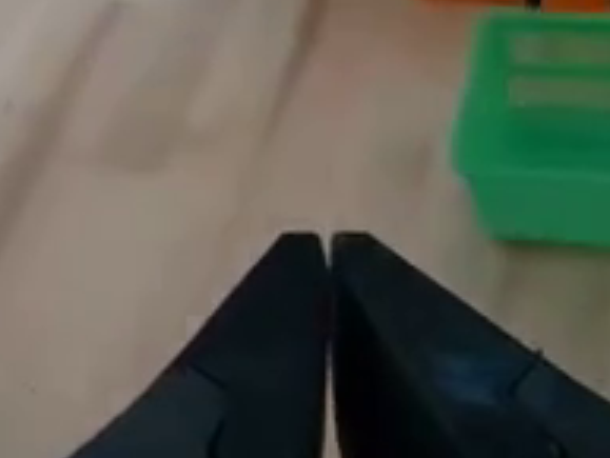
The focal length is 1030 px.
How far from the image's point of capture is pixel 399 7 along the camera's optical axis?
0.63 meters

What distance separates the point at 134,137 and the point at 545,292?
0.24 metres

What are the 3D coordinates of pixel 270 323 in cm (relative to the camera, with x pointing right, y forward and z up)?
(-0.3, 8.3, -0.7)

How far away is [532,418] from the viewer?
6.9 centimetres

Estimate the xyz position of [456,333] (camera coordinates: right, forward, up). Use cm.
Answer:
(1.2, 8.2, -0.8)

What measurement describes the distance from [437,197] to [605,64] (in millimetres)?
109

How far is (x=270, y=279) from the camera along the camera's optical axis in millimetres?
94

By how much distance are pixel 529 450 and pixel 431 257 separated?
432 mm

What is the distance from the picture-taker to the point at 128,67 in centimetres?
61.9

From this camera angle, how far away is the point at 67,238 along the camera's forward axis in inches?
20.89

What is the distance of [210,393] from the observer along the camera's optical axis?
7.1 centimetres

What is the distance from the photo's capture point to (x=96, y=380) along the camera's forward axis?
470 mm

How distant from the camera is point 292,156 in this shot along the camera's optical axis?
1.803 ft

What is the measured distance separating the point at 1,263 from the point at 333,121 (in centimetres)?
19.3

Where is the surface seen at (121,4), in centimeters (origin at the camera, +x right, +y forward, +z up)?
(-12.2, 66.6, 15.0)

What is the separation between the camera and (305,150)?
21.75 inches

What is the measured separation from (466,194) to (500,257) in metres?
0.04
